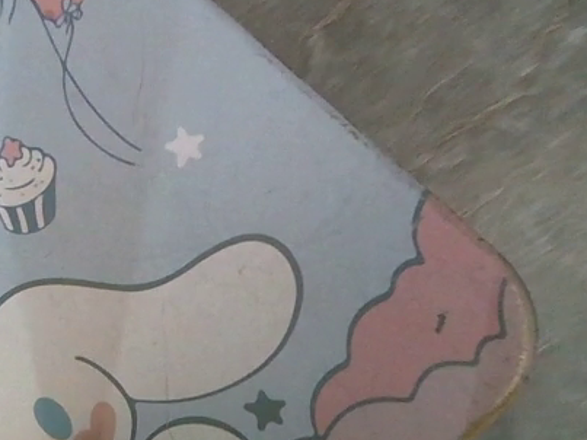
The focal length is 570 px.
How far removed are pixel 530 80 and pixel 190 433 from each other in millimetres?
120

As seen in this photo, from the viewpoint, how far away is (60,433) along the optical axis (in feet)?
0.30

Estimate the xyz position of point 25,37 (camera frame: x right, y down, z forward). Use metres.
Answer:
(-0.046, -0.032, 0.097)

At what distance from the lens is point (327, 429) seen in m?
0.08

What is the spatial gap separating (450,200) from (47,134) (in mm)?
100

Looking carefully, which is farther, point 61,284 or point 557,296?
point 557,296

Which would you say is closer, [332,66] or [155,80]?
[155,80]

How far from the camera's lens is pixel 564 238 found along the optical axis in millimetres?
145

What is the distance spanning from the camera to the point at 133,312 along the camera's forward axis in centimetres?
8.9

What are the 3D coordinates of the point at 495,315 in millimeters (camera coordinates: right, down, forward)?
(26, 13, 76)

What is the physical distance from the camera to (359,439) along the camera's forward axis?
0.08 meters

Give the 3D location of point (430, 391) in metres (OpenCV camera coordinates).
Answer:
(0.018, 0.023, 0.077)

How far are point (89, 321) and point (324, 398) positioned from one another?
0.132 feet

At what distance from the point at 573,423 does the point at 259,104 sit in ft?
0.37

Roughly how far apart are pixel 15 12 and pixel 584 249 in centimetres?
13.5

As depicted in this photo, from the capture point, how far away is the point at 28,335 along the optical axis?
0.09 m

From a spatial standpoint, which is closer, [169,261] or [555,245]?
[169,261]

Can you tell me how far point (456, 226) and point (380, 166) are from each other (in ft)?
0.04

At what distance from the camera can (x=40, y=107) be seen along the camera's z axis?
0.10 metres

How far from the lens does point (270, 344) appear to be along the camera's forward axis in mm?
83

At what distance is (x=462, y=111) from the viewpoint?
15.2cm
